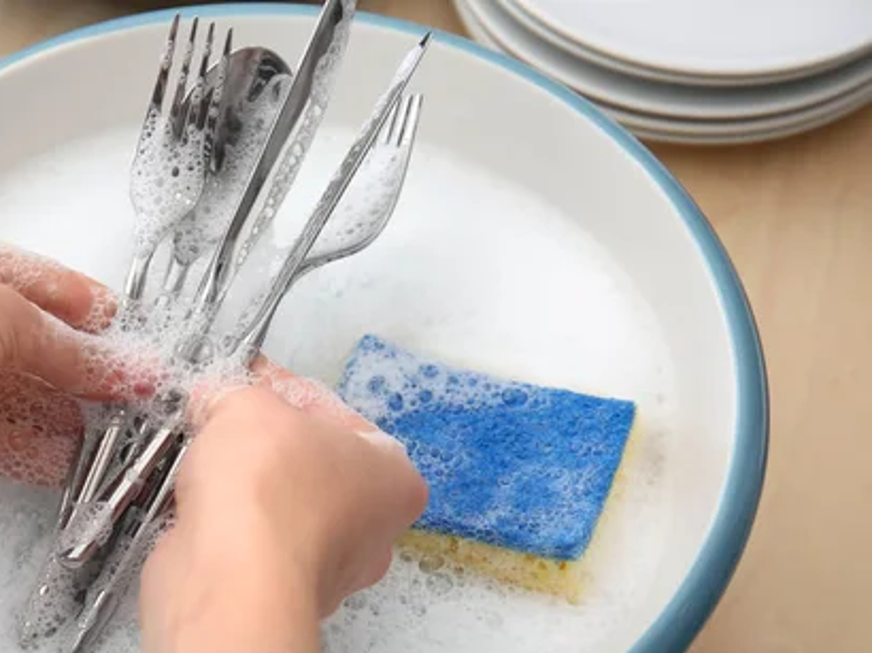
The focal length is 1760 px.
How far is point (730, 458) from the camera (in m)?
0.48
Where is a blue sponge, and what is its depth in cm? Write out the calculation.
Pixel: (494, 449)
Edge pixels: (345, 373), (605, 503)
Apparent size = √((605 − 345)² + (503 − 373)²) = 291 px
Real size ≈ 8.5 cm
Distance = focal length × real size ÷ apparent size = 1760 × 8.5 ÷ 291 = 51.4 cm
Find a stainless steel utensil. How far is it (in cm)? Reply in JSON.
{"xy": [249, 343], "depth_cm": 51.2}
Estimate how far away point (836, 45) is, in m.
0.59
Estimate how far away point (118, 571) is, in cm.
48.7
